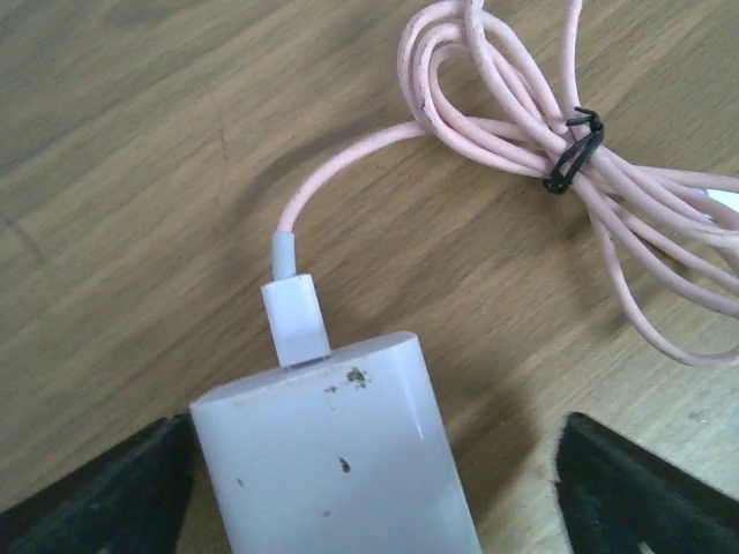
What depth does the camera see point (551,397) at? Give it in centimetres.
10.4

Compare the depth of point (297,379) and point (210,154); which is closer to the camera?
point (297,379)

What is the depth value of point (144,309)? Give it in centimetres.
9.9

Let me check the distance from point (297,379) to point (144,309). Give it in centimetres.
4.7

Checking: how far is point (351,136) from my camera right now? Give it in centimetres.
10.4

